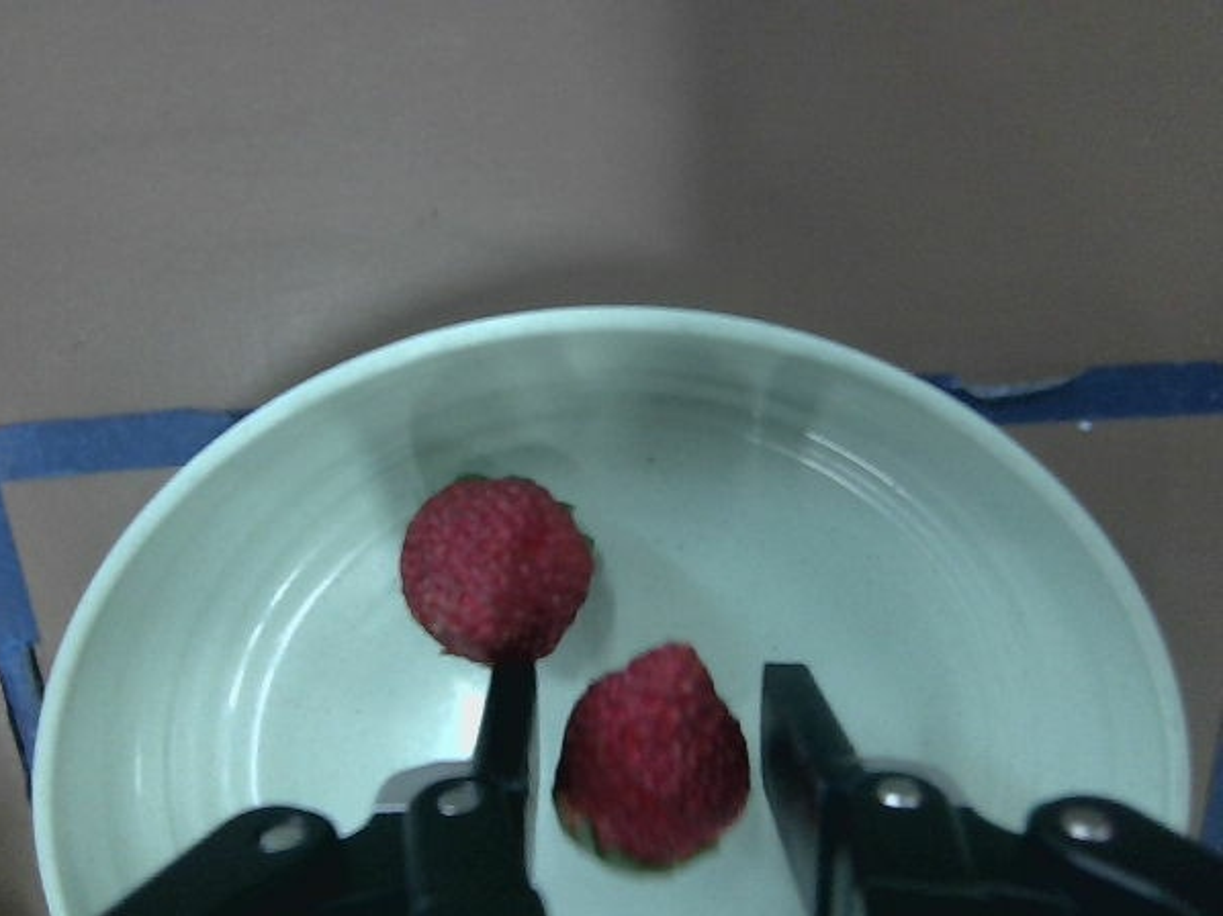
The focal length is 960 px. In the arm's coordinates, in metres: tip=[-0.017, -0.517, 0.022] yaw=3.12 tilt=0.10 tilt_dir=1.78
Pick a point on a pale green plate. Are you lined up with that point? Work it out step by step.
Pale green plate: at (937, 532)
Spot straight below the gripper: (654, 719)
Error right in the picture ≈ 0.047 m
Error up in the picture ≈ 0.029 m
Picture right, in the arm's axes = (cos(yaw), sin(yaw)) = (cos(3.12), sin(3.12)) = (-1.000, 0.022)
Picture up, in the arm's axes = (-sin(yaw), cos(yaw)) = (-0.022, -1.000)
Move = error right × picture right + error up × picture up = 0.047 × (-1.000, 0.022) + 0.029 × (-0.022, -1.000) = (-0.048, -0.028) m
New position = tip + move = (-0.017, -0.517) + (-0.048, -0.028) = (-0.065, -0.545) m
Distance to move = √((-0.048)² + (-0.028)²) = 0.056 m
Lined up (within 0.02 m)? 0.056 ≥ 0.02, so no
